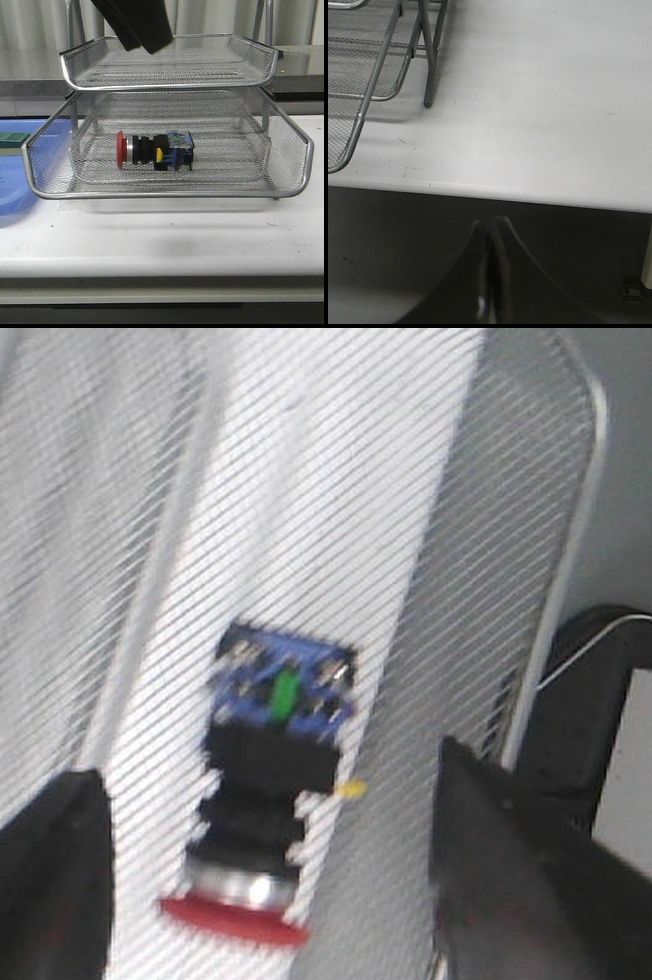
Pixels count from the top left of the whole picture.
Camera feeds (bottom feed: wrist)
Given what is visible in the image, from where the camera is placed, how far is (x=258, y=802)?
0.215m

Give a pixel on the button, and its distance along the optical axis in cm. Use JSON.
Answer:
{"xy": [267, 787], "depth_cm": 21.5}

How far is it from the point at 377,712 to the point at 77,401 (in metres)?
0.161

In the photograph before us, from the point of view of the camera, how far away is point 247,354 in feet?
1.109

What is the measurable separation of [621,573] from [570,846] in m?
1.103

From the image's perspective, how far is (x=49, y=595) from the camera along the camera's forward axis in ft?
1.058

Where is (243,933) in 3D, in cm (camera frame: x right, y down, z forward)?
(-1.9, 6.3, 20.6)

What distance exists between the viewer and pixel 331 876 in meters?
0.332

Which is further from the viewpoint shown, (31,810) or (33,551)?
(33,551)

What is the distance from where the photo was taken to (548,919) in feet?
0.287

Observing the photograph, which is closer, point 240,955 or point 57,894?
point 57,894

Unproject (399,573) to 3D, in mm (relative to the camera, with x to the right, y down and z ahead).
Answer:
(27, -30, 337)

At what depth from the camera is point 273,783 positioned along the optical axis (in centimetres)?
21.5

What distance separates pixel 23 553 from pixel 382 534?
0.134m

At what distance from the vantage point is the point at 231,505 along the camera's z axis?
13.17 inches

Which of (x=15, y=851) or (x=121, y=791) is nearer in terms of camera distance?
(x=15, y=851)

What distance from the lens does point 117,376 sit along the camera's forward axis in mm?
333
